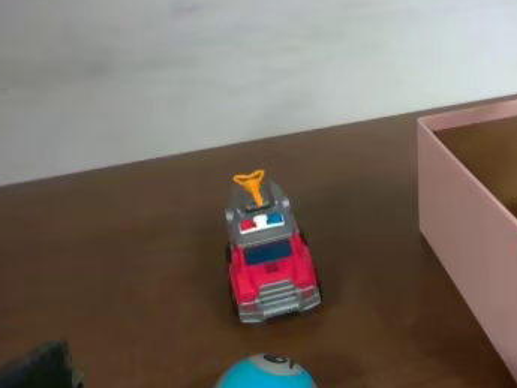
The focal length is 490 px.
Operator: Estimate how much forward motion is left before the fingertips draw even with the toy truck seen at 276,289.
Robot: 19.4 cm
Operator: To grab the toy truck seen at 276,289, do I steer left or right?
Robot: Left
